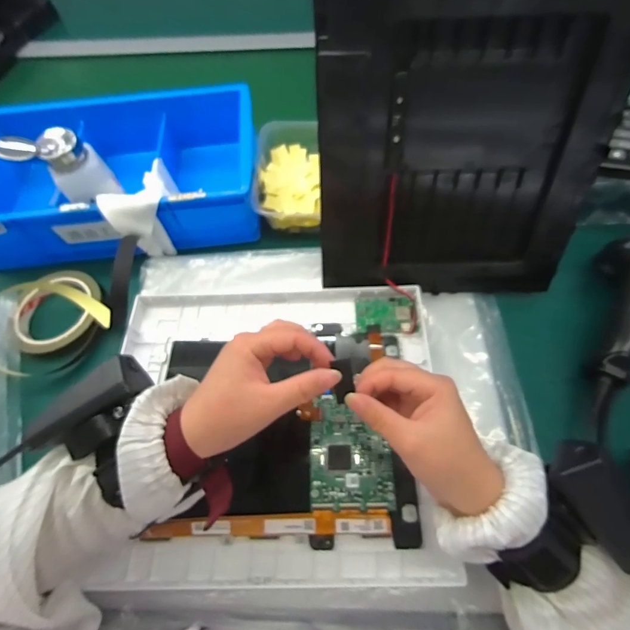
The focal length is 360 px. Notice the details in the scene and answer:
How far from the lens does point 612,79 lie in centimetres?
26.0

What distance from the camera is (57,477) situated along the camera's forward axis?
0.744 ft

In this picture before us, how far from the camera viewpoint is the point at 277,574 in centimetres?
29.4

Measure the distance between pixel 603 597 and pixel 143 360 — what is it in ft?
1.296

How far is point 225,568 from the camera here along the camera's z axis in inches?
11.70

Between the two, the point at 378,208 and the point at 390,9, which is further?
the point at 378,208

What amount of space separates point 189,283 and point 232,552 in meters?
0.262

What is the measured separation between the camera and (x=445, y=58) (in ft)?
0.827

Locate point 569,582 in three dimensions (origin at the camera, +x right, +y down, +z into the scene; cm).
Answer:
(15.3, 16.0, 21.9)

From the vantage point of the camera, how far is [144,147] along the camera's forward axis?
51.4cm

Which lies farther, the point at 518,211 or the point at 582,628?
the point at 518,211

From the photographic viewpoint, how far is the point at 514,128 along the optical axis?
282 millimetres

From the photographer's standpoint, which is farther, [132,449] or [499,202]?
[499,202]

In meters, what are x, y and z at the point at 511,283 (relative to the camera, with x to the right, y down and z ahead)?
(0.209, -0.035, 0.373)

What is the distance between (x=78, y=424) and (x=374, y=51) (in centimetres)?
31.7

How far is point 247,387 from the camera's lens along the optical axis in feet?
0.738

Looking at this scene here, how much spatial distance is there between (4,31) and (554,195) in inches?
39.73

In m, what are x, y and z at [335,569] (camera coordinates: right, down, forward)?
(0.016, 0.197, 0.289)

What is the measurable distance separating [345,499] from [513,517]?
0.435ft

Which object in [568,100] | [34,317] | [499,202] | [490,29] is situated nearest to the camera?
[490,29]

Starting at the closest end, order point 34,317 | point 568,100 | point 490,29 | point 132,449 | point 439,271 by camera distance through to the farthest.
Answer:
point 132,449
point 490,29
point 568,100
point 439,271
point 34,317

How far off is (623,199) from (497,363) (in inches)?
11.29

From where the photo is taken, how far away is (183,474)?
230 millimetres
